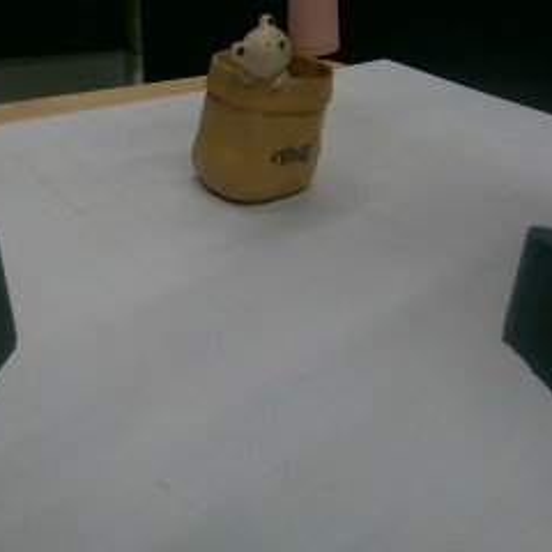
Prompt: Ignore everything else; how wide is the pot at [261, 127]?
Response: 2.9 inches wide.

